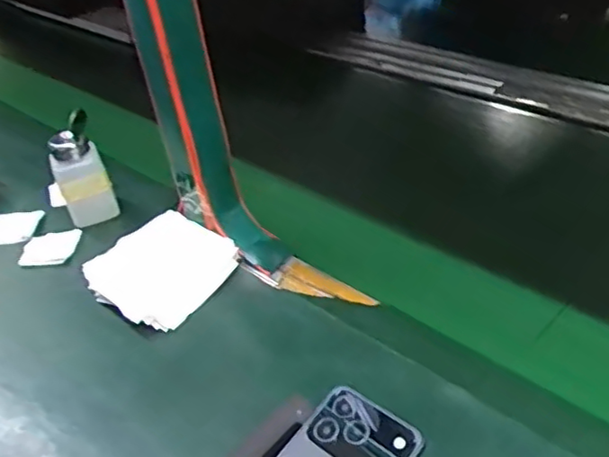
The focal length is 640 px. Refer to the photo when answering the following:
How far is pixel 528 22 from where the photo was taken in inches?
47.16

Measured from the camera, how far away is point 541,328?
0.544 m

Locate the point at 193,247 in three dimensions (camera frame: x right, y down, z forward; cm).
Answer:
(-10.4, 1.8, 60.4)

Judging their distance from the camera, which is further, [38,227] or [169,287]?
[38,227]

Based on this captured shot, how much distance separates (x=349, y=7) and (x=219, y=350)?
0.866m

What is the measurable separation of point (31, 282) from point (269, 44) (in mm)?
556

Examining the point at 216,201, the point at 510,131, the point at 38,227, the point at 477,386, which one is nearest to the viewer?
the point at 477,386

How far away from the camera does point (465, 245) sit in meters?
0.895

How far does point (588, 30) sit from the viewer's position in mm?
1158

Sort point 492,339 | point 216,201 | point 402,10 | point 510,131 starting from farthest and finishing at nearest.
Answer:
point 402,10 > point 510,131 > point 216,201 > point 492,339

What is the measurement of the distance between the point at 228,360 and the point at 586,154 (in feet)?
1.754

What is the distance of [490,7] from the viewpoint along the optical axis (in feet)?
4.128

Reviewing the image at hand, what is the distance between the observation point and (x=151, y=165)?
30.50 inches

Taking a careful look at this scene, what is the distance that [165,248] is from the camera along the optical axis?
0.610m

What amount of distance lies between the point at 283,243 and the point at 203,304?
104 mm

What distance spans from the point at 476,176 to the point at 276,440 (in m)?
0.562

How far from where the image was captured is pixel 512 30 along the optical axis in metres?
1.228

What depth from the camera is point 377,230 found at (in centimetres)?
63.4

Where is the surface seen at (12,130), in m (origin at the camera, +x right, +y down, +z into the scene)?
(-0.363, -0.121, 0.795)

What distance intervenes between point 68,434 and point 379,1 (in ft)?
5.520

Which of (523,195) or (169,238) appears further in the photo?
(523,195)

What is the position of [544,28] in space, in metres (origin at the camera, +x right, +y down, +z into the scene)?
(0.446, -0.372, 1.190)

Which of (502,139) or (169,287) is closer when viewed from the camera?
(169,287)
